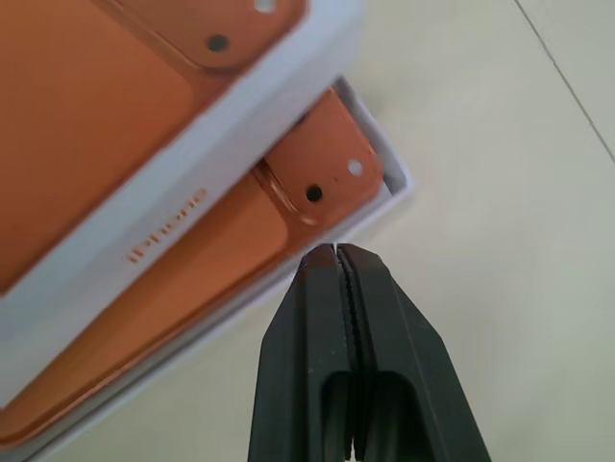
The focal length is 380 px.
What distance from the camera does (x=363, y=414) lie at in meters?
0.062

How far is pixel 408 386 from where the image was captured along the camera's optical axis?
0.056 meters

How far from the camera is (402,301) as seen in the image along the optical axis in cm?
7.1

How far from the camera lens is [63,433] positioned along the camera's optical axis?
0.141m

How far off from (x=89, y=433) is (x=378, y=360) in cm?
13.9

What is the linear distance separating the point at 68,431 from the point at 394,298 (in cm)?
14.3

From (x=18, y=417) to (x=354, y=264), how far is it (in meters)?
0.139

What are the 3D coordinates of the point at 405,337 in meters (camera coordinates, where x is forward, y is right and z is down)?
(0.063, 0.017, 0.018)

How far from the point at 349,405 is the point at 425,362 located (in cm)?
1.4

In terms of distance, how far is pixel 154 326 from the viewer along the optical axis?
0.144m

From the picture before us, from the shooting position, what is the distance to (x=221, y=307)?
0.154 m

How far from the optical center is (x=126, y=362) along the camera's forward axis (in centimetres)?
14.1

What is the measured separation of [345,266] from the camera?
0.262 ft

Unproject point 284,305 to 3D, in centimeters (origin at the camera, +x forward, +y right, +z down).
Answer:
(7.2, -0.3, 1.4)

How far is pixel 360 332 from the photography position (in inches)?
2.53

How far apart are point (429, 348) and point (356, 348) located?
0.040 ft

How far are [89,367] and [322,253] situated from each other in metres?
0.108

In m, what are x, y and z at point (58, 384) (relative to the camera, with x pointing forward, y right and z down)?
(0.136, -0.089, 0.056)
